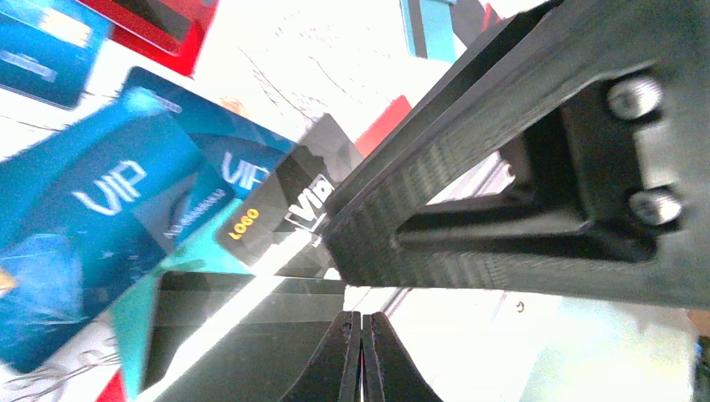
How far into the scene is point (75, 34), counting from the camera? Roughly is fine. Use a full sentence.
Relative to the camera, point (75, 34) sits at a depth of 5in.
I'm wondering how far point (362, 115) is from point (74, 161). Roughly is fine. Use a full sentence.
Taking depth into account, point (74, 161) and point (362, 115) are 5in apart.
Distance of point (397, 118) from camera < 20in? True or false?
True
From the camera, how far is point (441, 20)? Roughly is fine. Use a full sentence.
Point (441, 20) lies at roughly 10in from the camera.
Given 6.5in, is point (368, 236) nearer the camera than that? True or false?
True
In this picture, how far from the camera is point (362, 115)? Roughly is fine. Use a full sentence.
By my estimate, point (362, 115) is 8in from the camera.
